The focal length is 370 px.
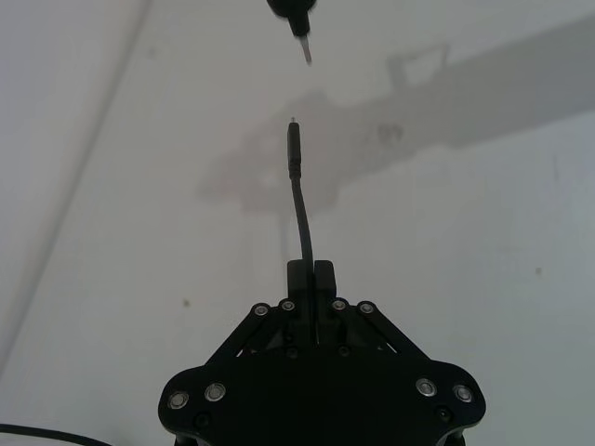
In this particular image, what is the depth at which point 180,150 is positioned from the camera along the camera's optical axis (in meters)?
0.324

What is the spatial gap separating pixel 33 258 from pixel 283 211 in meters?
0.271

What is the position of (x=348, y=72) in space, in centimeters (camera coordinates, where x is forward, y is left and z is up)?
(29.2, -4.1, 12.2)

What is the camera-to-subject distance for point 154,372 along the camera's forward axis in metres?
0.251

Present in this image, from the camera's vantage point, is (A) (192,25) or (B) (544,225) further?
(A) (192,25)

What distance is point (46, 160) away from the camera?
0.382m

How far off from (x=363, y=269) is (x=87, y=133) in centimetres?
37.6

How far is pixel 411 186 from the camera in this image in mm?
233

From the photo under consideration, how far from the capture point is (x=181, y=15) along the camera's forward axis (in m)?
0.411

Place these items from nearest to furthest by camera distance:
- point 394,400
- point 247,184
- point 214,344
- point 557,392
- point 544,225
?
1. point 394,400
2. point 557,392
3. point 544,225
4. point 214,344
5. point 247,184

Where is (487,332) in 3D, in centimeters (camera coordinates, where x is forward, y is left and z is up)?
(18.6, -9.8, -5.5)

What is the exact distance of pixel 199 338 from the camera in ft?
0.812

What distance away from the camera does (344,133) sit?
0.267 meters

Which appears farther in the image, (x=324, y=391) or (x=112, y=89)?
(x=112, y=89)

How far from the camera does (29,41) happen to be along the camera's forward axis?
1.235 ft

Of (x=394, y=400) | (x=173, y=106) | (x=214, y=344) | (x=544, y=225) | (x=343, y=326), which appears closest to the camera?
(x=394, y=400)

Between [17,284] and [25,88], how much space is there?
19.8cm

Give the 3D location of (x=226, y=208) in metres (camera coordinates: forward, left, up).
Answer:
(0.279, 0.053, 0.012)

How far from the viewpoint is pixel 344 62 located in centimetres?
29.8

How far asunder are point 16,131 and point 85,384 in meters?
0.258

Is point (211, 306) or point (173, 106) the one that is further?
point (173, 106)

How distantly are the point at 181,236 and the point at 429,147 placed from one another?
19.3cm

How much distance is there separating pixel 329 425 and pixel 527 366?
13.5cm
